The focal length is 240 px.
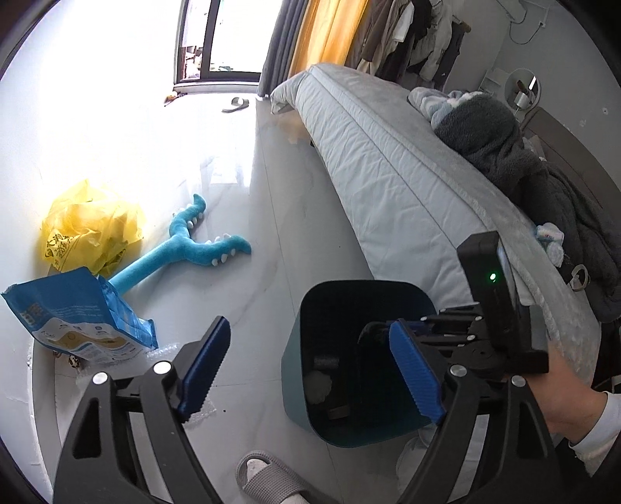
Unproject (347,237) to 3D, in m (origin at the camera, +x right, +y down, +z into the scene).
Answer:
(0.130, -0.066, 0.792)

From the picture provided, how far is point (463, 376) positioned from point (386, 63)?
1.954 meters

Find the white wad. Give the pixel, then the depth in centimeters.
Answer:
[320, 383], 46.6 centimeters

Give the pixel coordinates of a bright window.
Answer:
(217,39)

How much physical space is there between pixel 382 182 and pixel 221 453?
0.647m

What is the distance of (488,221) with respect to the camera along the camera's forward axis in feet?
0.857

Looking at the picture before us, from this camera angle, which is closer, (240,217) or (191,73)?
(240,217)

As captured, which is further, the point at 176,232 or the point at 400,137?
the point at 176,232

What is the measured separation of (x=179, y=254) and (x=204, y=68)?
6.211ft

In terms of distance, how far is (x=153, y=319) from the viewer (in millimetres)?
478

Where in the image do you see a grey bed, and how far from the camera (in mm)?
(388, 163), 429 mm

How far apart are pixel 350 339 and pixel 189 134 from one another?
1183mm

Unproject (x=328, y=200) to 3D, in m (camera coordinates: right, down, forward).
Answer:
(0.077, -0.218, 0.893)

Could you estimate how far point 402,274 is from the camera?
39.7 cm

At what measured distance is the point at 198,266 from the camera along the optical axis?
0.596m

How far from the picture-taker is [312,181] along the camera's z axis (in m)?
0.941

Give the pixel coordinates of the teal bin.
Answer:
[294, 349]

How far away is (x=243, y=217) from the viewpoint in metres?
0.741

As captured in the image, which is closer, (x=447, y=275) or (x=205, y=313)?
(x=447, y=275)

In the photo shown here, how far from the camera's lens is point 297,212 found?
811 millimetres

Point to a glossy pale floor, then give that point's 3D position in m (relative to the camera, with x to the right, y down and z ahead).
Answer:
(271,216), at (-0.122, -0.132, 0.771)

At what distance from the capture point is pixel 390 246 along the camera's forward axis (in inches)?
16.76
